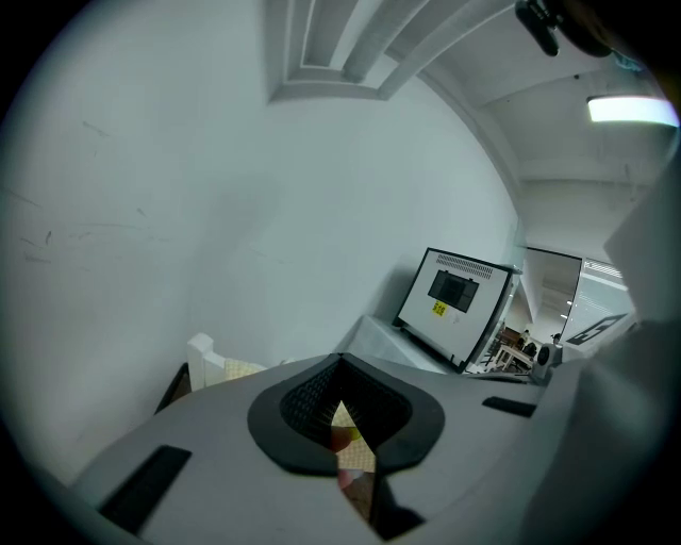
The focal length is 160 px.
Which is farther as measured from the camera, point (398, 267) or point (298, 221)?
point (398, 267)

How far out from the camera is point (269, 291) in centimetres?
74.6

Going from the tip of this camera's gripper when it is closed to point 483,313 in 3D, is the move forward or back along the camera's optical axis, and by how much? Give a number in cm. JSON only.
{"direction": "forward", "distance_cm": 38.7}

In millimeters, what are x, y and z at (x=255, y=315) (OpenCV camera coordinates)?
(-428, 210, 749)

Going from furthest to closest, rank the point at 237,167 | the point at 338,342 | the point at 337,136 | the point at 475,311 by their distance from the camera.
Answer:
the point at 338,342
the point at 337,136
the point at 237,167
the point at 475,311

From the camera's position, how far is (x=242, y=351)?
30.03 inches

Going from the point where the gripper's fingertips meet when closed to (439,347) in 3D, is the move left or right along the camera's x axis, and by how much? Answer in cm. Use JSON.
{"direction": "right", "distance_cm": 43.7}

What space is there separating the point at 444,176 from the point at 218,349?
5.866 feet

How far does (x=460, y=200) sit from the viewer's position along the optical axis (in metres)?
0.989

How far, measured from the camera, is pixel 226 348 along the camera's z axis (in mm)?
731

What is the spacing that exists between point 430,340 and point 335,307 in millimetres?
507

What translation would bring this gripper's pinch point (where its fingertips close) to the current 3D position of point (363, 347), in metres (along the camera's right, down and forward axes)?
(0.118, 0.346, 0.715)

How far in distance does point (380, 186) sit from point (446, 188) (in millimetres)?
558

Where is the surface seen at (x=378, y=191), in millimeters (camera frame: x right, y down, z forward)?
(203, -446, 789)

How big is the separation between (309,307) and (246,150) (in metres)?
0.826

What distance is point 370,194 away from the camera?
782 mm

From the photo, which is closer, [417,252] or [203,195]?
[203,195]

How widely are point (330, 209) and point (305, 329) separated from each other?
0.645 metres

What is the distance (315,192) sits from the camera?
0.703 meters

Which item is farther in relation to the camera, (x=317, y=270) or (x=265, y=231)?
(x=317, y=270)

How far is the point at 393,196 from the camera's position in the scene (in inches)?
32.31

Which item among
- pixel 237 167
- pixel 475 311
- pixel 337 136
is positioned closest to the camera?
pixel 475 311

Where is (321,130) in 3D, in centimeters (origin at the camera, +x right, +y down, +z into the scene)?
(-9.0, -70.9, 63.1)

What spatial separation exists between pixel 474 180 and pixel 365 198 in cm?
109.9

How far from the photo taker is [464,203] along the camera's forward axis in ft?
3.315

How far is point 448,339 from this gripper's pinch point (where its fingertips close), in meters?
0.693

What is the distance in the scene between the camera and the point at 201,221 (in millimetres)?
566
